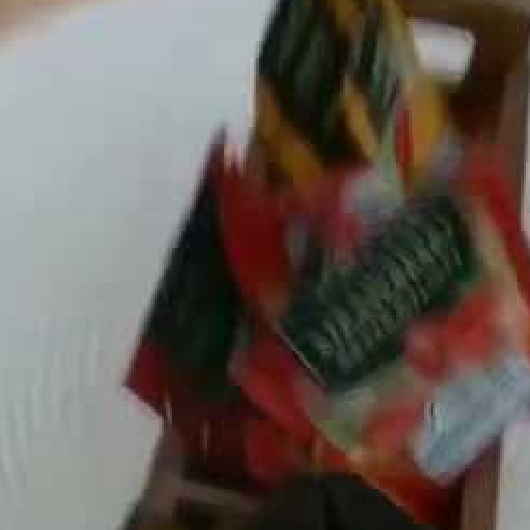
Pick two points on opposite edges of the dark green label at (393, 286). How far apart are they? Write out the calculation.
Real size: about 3.6 cm
Endpoints: (299, 357), (468, 231)
Size in pixels = sqrt((468 - 299)^2 + (357 - 231)^2) = 211 px
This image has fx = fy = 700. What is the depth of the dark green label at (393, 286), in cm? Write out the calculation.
Depth = focal length * real size / size in pixels = 700 * 3.6 / 211 = 11.9 cm
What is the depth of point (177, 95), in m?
0.27
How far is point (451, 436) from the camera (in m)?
0.13
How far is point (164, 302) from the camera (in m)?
0.14
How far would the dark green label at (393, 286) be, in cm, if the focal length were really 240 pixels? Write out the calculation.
Depth = focal length * real size / size in pixels = 240 * 3.6 / 211 = 4.1 cm
